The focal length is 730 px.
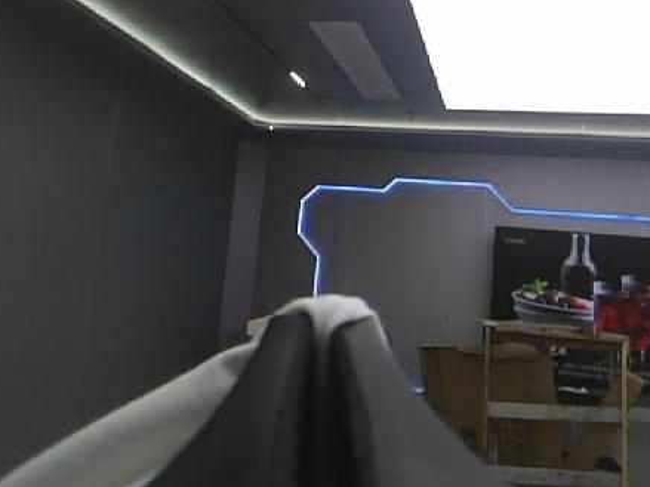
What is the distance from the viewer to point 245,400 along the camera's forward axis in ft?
0.30

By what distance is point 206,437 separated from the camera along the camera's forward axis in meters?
0.08

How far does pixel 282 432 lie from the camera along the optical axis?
8.6 centimetres

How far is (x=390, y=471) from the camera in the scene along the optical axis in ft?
0.25

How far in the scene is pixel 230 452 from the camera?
3.19 inches
